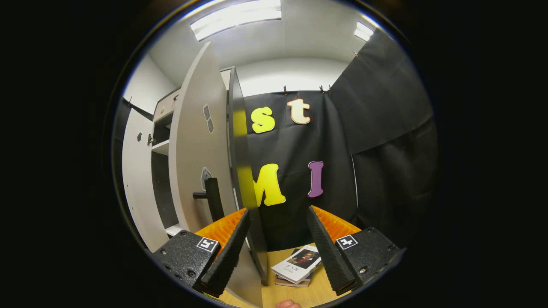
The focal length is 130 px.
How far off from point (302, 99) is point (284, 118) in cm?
29.9

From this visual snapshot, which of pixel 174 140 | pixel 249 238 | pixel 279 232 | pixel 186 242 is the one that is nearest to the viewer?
pixel 186 242

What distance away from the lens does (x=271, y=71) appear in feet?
3.337

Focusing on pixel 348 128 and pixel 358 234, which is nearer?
pixel 358 234

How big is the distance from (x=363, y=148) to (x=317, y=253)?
2.634ft

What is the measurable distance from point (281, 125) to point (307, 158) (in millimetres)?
332

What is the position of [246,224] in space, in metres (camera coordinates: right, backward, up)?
(-0.031, -0.127, -0.076)

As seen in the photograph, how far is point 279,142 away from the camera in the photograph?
0.893 m

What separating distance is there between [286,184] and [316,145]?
0.390 metres

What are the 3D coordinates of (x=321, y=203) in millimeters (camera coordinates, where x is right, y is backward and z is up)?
(346, -861, -324)

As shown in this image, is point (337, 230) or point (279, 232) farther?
point (279, 232)

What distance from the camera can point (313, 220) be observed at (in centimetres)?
11.9

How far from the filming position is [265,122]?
0.908m

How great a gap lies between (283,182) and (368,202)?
2.232 feet

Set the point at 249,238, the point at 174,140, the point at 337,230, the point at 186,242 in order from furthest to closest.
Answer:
1. the point at 249,238
2. the point at 174,140
3. the point at 337,230
4. the point at 186,242

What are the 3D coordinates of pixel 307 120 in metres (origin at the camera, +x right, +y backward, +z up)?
(0.255, -0.930, 0.386)

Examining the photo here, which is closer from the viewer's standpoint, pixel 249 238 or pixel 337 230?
pixel 337 230

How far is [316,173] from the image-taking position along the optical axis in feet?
2.901

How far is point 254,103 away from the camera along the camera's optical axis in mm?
925

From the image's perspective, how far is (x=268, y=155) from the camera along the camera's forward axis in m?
0.873

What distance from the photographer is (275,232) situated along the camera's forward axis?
2.619ft

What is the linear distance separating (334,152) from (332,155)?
3.9 cm

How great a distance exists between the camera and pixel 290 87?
979 millimetres
